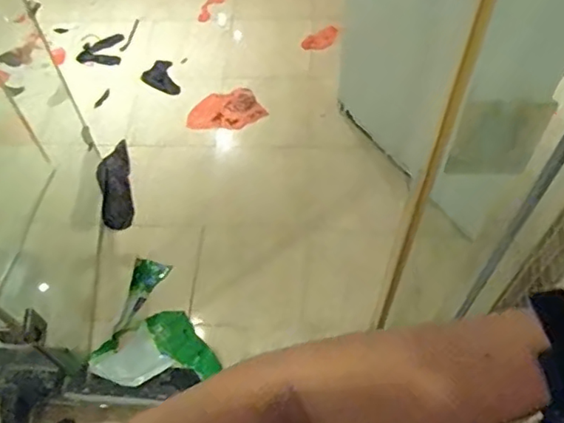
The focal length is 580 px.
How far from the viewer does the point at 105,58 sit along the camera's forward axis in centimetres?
204.2

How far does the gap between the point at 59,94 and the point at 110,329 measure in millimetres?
890

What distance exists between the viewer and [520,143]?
57.4cm

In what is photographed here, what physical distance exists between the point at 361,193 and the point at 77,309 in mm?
883

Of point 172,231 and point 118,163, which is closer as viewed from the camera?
point 172,231

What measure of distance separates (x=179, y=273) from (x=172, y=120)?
57.4 cm

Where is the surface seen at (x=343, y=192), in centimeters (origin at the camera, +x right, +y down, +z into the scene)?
(18.2, -5.6, 175.2)

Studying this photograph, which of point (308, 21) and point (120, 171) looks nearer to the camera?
point (120, 171)

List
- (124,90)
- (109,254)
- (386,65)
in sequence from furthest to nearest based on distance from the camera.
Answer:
(124,90)
(386,65)
(109,254)

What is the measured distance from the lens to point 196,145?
1.86 metres

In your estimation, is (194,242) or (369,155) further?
(369,155)

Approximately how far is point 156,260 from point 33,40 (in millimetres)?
1097

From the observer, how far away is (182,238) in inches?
64.86

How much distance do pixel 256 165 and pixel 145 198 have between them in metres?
0.36

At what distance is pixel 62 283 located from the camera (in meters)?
1.66

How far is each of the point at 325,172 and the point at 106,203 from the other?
26.59 inches

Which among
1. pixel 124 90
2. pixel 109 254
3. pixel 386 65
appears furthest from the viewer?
pixel 124 90

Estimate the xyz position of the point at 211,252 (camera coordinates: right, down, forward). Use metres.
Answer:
(-0.199, 0.115, 1.620)

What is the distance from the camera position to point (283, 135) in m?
1.87

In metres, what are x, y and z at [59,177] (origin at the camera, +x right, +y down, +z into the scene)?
(-0.707, -0.107, 1.811)

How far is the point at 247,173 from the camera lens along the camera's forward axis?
178.1 centimetres

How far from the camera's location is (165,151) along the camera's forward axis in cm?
184.4

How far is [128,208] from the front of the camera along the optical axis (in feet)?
5.74
